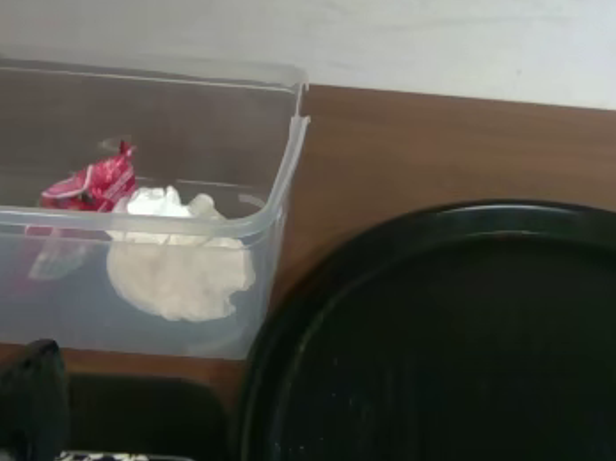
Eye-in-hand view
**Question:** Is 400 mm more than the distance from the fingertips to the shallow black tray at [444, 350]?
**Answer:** yes

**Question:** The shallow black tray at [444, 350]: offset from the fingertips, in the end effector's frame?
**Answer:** right by 50 mm / down by 155 mm / forward by 164 mm

